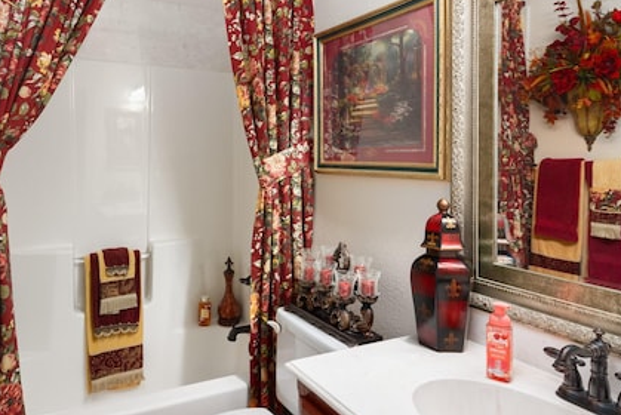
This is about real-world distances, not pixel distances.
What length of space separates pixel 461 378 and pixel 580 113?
67cm

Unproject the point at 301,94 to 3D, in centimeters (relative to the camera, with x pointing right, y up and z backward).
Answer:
(-4, 50, -198)

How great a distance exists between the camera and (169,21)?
95.7 inches

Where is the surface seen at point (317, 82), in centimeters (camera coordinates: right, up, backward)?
(3, 54, -198)

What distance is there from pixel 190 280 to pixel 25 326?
0.85 m

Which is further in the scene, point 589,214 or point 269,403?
point 269,403

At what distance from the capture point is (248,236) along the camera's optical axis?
8.64 feet

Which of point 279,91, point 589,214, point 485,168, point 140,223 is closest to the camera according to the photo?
point 589,214

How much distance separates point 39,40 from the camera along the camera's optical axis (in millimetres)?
1509

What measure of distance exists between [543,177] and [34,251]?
2.14 m

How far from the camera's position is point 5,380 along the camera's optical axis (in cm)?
145

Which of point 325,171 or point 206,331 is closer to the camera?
point 325,171

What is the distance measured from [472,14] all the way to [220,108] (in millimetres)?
1629

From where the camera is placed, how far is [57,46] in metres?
1.53

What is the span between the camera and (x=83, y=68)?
2.18m

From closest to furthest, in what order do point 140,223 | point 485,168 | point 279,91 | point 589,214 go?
1. point 589,214
2. point 485,168
3. point 279,91
4. point 140,223

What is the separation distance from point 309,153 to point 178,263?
3.48ft

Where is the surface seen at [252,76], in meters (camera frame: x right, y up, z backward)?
(-0.24, 0.54, -1.85)

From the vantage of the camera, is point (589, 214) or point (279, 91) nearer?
point (589, 214)

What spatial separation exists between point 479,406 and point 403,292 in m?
0.54

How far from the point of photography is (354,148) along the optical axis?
1800 millimetres

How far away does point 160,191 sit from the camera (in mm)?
2460

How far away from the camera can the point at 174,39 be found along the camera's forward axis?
245 cm
